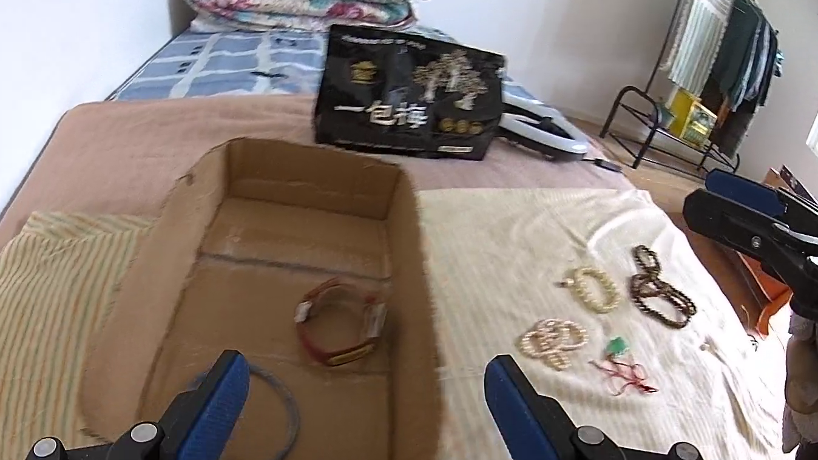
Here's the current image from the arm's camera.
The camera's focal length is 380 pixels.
Width-wise, the red-strap watch comes in at 6 cm.
In this photo, of the brown blanket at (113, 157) and the red-strap watch, the one closer to the camera is the red-strap watch.
Of the black snack bag and the clothes rack, nearest the camera position is the black snack bag.
